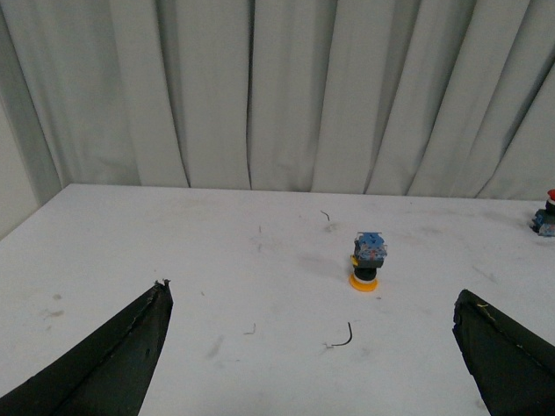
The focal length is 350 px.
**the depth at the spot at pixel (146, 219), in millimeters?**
597 millimeters

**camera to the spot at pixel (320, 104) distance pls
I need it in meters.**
0.583 meters

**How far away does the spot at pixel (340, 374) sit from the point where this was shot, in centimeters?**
35.9 centimeters

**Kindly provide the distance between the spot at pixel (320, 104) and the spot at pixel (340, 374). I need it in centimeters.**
41.0 centimeters

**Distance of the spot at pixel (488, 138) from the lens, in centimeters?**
61.6 centimeters

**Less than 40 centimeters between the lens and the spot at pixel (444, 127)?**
no

